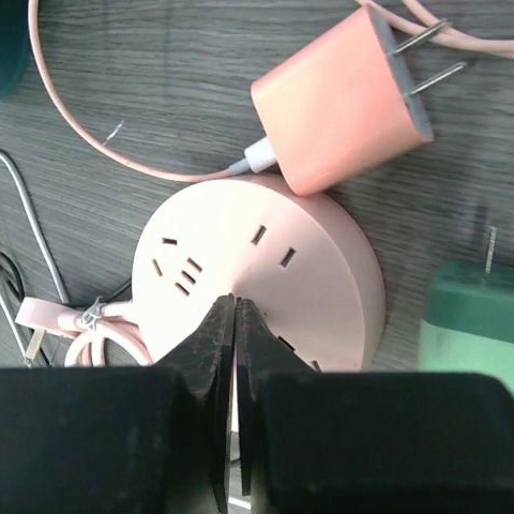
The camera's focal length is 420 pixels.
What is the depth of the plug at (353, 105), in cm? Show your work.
Actual size ≈ 4.0 cm
Edge pixels: (321, 35), (380, 163)
Size in pixels = √((380 - 321)² + (163 - 35)²) = 141 px
Depth = focal length × actual size / size in pixels = 420 × 4.0 / 141 = 11.9 cm
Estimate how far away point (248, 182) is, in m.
0.141
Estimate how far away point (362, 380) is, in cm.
3.4
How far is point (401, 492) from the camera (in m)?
0.028
